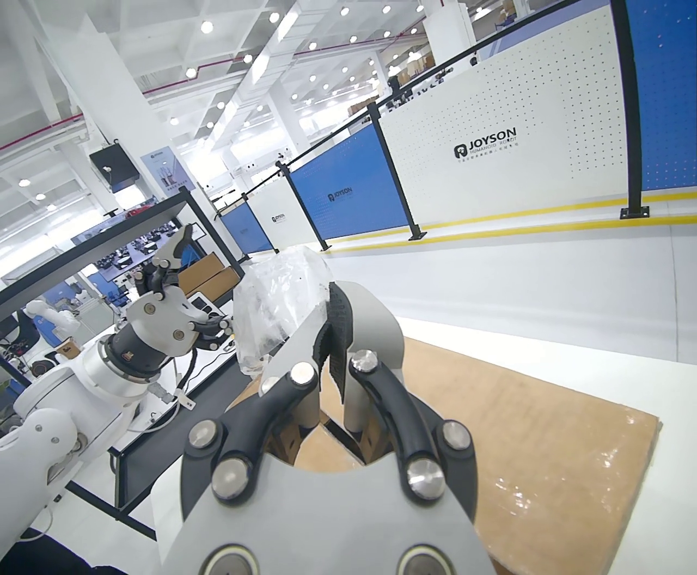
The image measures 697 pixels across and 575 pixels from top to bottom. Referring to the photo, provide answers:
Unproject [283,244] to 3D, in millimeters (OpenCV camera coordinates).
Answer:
(-860, -648, 3912)

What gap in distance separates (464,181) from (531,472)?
7.080 feet

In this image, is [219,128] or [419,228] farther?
[219,128]

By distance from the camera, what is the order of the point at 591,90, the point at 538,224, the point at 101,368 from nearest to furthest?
the point at 101,368
the point at 591,90
the point at 538,224

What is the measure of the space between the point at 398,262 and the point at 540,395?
79.91 inches

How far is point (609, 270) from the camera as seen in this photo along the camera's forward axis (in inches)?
45.71

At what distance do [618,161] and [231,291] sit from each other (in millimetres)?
2060

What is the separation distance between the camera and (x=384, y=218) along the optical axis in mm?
2596

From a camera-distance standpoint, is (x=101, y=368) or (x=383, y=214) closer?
(x=101, y=368)

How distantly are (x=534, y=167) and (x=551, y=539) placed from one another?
6.758ft

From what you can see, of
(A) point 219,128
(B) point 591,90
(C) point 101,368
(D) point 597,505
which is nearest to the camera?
(D) point 597,505

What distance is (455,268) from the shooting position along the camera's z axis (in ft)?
5.675

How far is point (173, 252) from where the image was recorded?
0.280m

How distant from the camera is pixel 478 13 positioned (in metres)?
3.714

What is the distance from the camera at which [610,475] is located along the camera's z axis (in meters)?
0.125

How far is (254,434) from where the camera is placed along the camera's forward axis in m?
0.068

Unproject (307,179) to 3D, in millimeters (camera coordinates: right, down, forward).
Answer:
(-377, -1204, 2892)

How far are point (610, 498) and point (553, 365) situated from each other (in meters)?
0.279

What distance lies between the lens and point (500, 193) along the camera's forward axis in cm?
183.2

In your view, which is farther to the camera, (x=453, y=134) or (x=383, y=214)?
(x=383, y=214)

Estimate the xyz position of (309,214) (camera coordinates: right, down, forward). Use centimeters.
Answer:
(-40.4, -89.5, 321.8)

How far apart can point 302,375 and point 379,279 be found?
79.02 inches

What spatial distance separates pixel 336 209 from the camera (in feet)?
9.556
